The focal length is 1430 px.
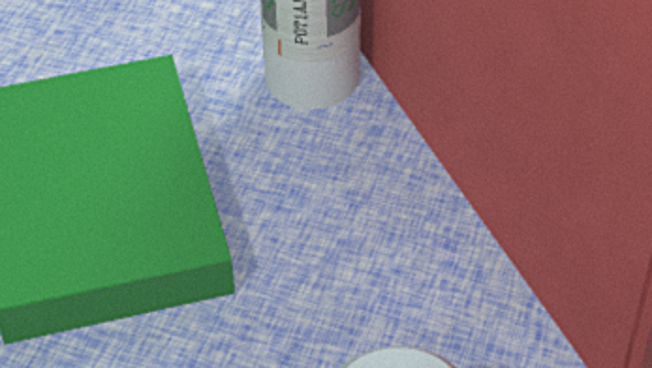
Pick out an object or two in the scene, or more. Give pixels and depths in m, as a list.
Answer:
- box (93,199): 0.790 m

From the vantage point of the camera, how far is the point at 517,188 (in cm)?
75.4

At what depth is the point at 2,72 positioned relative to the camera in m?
0.904

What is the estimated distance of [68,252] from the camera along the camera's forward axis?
2.509ft

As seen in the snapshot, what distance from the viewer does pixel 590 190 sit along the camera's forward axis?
26.58 inches

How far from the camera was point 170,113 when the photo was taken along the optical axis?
83.4 cm

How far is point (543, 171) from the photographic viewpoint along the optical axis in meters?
0.717

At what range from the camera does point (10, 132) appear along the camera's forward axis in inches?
32.48

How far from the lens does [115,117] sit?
2.730 feet
